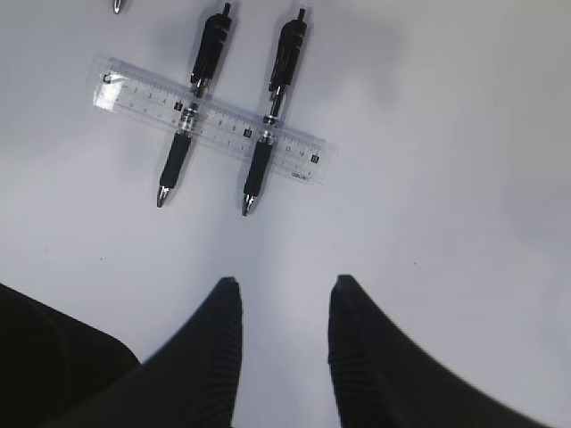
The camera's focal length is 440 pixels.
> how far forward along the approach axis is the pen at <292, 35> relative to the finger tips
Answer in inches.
8.5
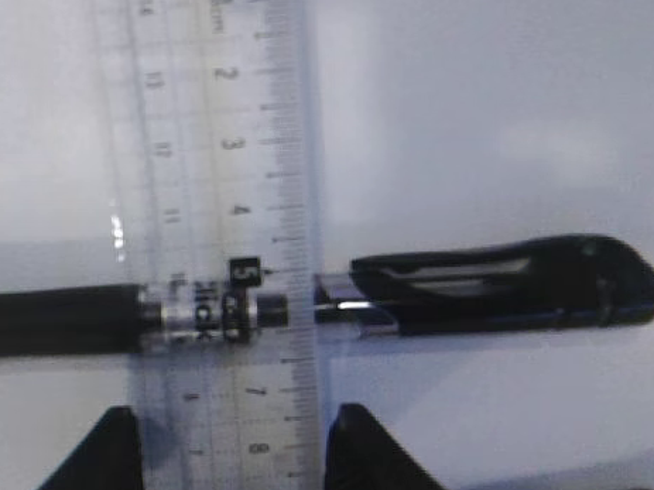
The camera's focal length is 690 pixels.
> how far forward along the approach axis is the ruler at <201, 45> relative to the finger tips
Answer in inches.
0.6
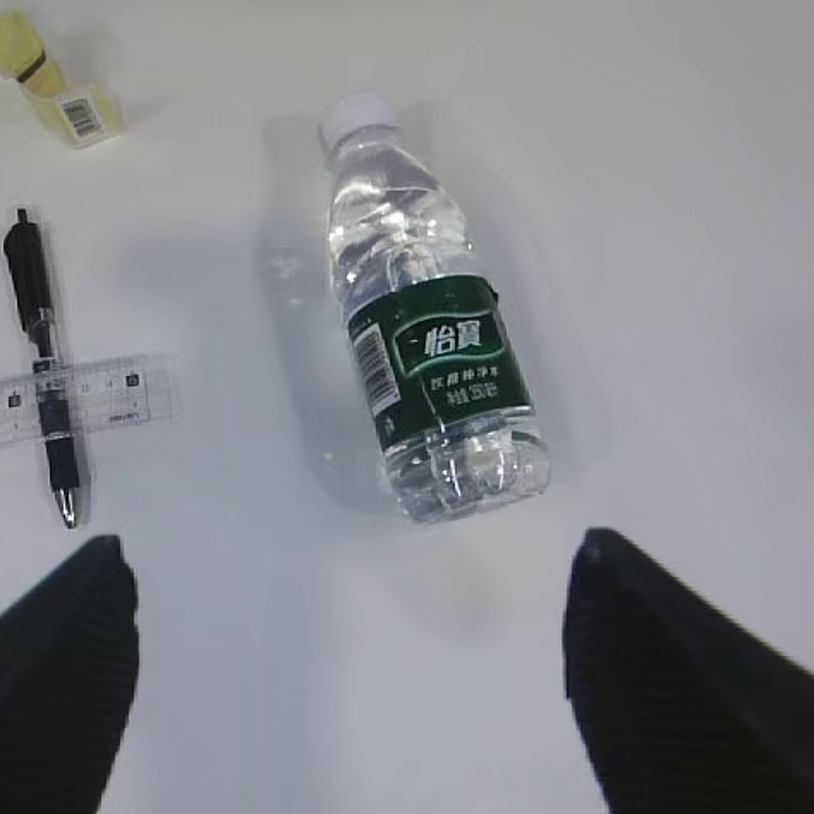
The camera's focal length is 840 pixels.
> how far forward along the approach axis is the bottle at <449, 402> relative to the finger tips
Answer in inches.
6.5
